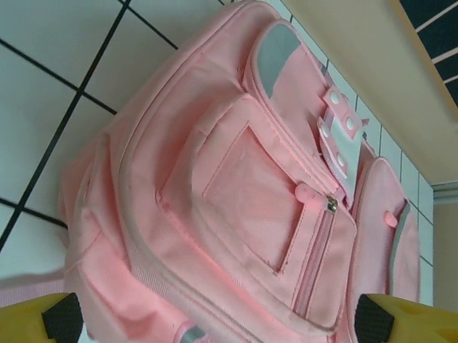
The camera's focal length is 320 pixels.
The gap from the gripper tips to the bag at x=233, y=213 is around 98 millimetres.
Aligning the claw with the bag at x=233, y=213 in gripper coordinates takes 10 millimetres right and 22 millimetres down.
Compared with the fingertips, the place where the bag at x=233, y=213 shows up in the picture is higher.
